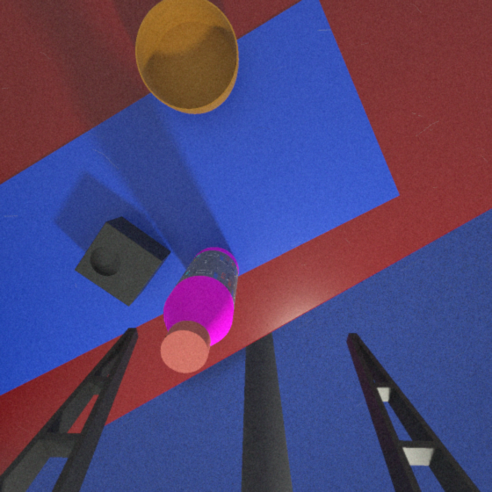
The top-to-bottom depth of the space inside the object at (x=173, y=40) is 3.6 centimeters.
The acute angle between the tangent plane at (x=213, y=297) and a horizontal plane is 66°.
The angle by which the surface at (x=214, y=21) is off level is 83°.
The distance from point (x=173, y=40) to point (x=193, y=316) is 26.4 centimeters.
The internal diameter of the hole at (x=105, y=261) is 3.2 centimeters.
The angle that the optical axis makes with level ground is 76°.
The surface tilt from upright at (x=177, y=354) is 90°.
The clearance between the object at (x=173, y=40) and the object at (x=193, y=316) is 13.7 centimeters.
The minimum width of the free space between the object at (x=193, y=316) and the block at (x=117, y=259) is 2.6 centimeters.
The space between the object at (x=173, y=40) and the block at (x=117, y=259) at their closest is 12.6 centimeters.
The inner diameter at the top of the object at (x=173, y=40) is 8.7 centimeters.
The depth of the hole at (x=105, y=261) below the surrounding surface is 0.8 centimeters.
